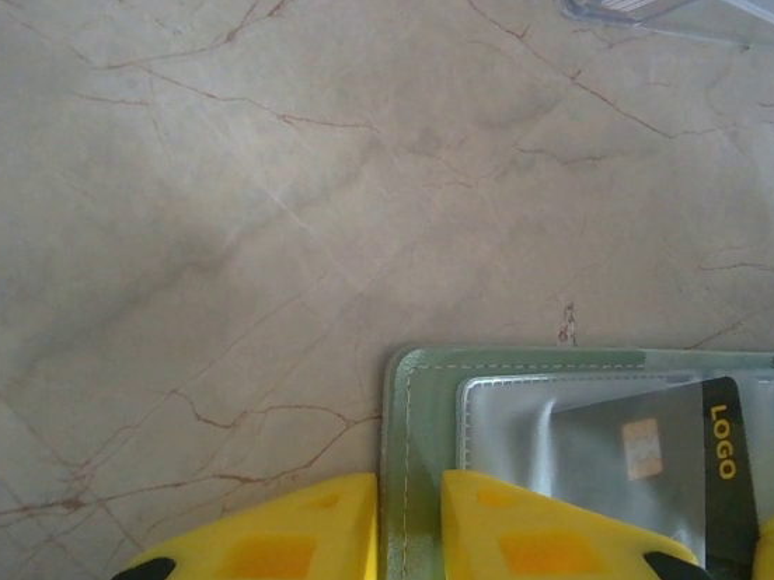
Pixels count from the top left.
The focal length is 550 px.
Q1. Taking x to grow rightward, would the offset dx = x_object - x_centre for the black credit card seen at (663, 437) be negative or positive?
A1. positive

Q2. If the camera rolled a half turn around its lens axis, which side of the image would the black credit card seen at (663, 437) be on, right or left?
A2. left

